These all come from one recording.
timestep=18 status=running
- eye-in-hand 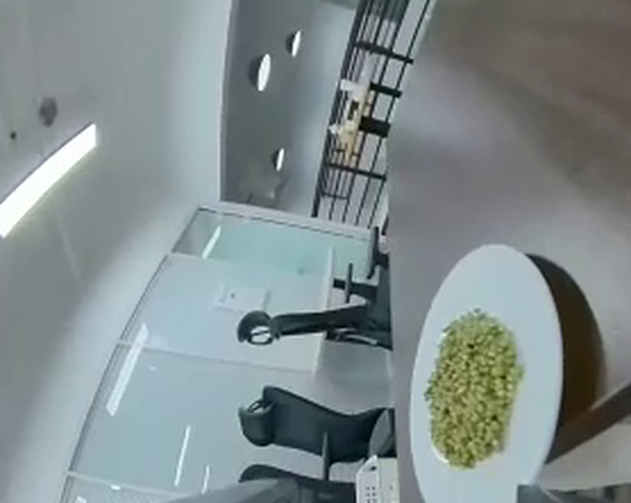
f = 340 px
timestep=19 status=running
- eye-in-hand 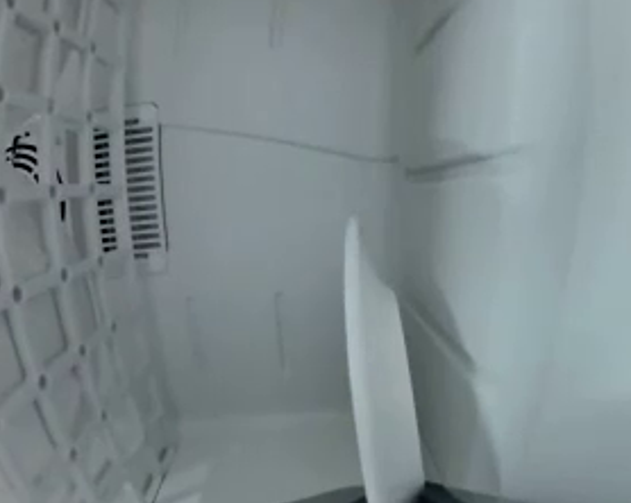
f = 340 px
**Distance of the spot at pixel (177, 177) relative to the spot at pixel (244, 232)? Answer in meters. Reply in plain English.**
Looks like 0.05m.

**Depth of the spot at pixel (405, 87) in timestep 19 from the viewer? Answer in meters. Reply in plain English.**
It's roughly 0.18m from the lens.

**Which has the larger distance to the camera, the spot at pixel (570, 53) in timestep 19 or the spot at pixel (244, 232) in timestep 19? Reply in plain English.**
The spot at pixel (244, 232) in timestep 19 is farther.

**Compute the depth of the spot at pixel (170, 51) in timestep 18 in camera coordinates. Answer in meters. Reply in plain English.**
About 3.37m.

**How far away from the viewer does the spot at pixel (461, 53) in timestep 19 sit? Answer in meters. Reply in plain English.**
Roughly 0.11m.

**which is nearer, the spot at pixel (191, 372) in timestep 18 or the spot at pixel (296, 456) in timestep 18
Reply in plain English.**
The spot at pixel (296, 456) in timestep 18 is in front.

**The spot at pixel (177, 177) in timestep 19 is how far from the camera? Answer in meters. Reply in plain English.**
About 0.22m.

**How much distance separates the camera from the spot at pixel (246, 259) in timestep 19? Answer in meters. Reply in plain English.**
0.23m, roughly.

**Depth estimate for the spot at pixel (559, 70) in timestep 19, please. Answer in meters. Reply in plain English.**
Roughly 0.06m.

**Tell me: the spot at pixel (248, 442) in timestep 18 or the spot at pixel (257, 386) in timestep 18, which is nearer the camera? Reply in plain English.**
It's the spot at pixel (248, 442) in timestep 18.

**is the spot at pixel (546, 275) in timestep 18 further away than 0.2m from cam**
no

